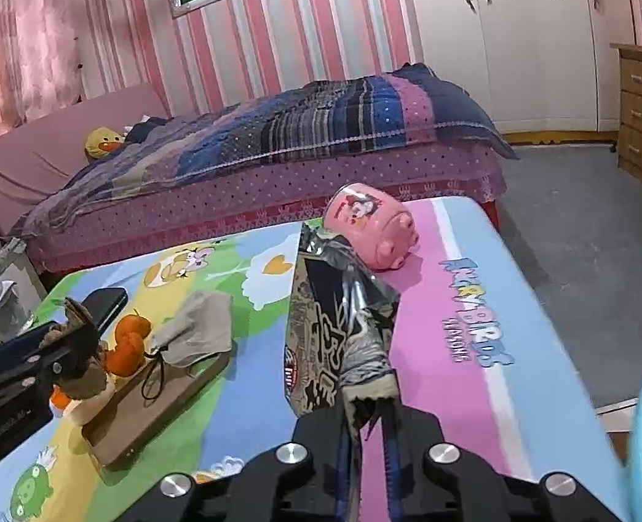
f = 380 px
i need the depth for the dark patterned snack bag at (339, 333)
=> 125 mm
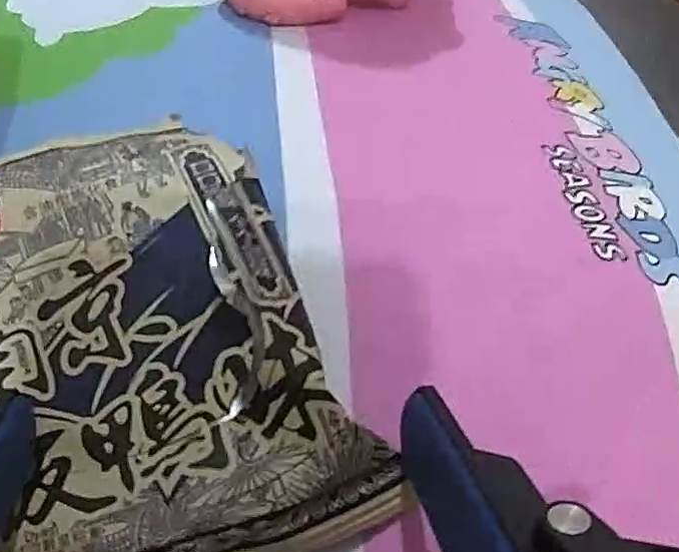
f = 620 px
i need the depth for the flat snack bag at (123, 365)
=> 108 mm
